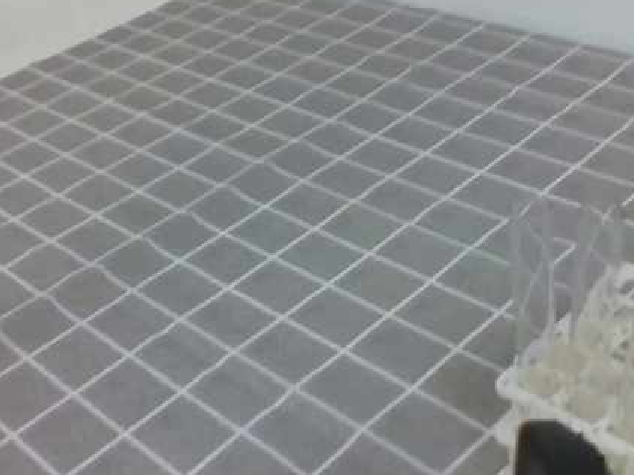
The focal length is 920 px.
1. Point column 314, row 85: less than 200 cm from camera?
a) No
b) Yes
b
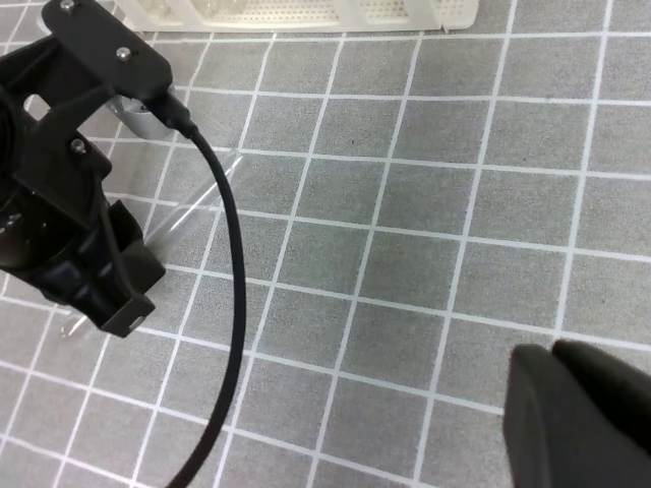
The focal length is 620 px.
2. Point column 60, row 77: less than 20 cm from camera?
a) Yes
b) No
b
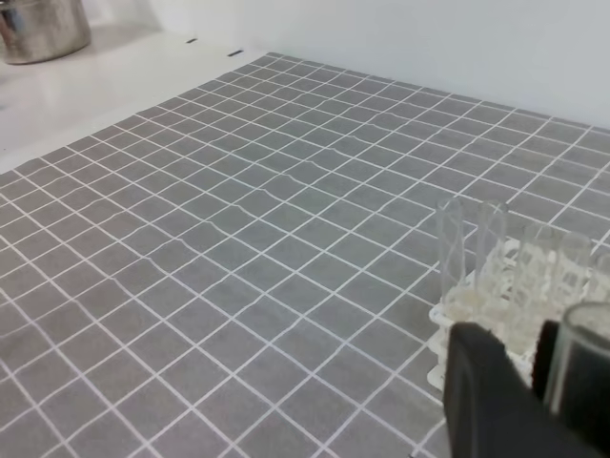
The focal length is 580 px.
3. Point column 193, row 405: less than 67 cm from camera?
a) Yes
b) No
a
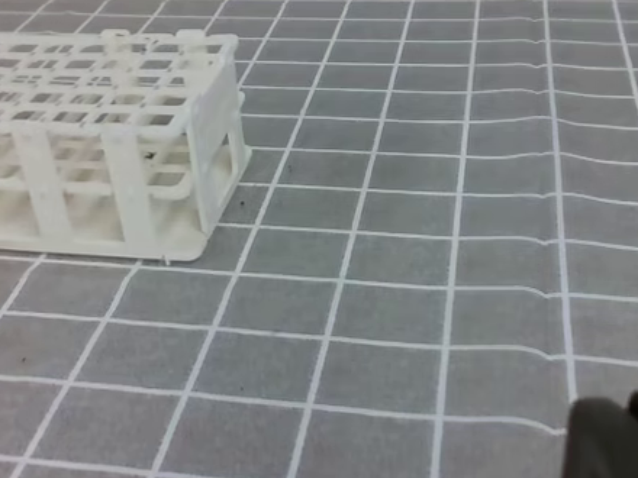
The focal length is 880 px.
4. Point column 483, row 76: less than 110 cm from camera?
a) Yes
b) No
a
